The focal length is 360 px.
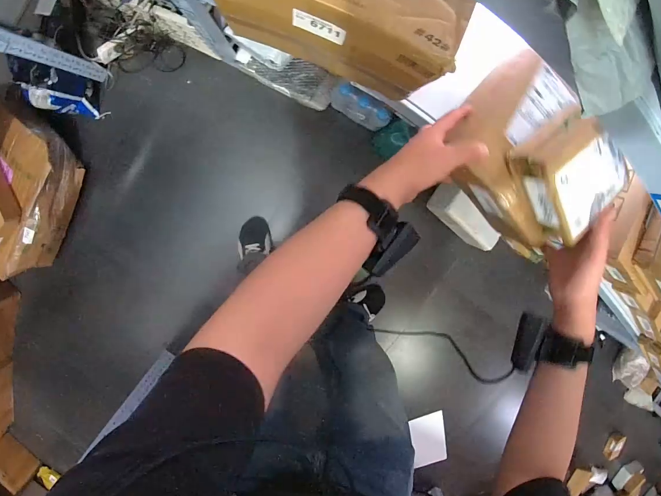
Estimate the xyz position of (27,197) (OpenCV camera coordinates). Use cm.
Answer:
(-92.7, -14.7, 79.9)

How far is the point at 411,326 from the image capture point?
1.198 m

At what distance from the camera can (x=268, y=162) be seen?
3.926ft

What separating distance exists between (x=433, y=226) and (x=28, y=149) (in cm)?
126.6

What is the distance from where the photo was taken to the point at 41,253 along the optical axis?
90.8 centimetres

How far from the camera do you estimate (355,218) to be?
0.343 meters

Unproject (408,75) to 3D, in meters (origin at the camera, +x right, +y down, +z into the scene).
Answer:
(0.089, -0.184, 0.349)

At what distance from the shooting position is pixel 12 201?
2.611ft

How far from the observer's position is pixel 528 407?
0.353 meters

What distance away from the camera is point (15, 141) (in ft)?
2.418

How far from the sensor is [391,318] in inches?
46.58

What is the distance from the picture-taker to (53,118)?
0.878 m

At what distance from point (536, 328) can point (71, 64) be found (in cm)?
122.3

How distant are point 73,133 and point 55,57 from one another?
1.047ft

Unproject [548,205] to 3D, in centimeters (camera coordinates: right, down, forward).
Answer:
(24.1, -4.3, 33.8)

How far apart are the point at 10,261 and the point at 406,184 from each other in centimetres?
123.7
